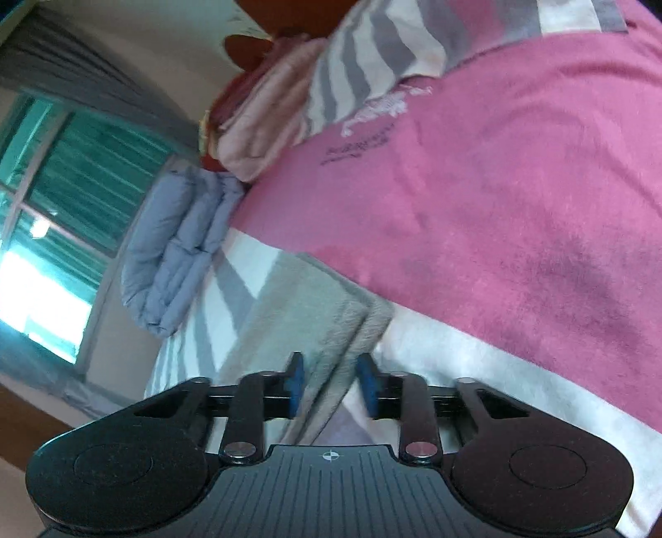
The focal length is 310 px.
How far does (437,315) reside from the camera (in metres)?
0.136

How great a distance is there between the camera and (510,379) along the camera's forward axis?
0.304 feet

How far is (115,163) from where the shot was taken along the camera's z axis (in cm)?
142.3

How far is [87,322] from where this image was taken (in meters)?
1.431

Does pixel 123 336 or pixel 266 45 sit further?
pixel 123 336

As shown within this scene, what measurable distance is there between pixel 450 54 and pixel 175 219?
2.568 ft

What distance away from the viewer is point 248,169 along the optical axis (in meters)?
0.795

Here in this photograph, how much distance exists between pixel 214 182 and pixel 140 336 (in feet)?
4.079

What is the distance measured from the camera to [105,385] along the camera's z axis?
149.6cm

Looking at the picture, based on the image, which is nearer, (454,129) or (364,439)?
(364,439)

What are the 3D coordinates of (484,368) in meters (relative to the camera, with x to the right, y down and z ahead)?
(0.059, 0.031, 0.104)

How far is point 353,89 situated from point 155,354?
1.769 meters

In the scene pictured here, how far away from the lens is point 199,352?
1.527 ft

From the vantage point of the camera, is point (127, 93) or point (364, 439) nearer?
point (364, 439)

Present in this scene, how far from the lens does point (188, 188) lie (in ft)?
2.530

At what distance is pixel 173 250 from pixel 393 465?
35.42 inches

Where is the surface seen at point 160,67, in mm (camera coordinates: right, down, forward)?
(-1043, -1348, 1323)

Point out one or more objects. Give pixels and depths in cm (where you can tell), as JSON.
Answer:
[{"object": "striped pillow", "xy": [392, 49], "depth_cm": 31.5}, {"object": "pants", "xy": [306, 306]}, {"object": "quilt", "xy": [177, 248], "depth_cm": 81.0}]
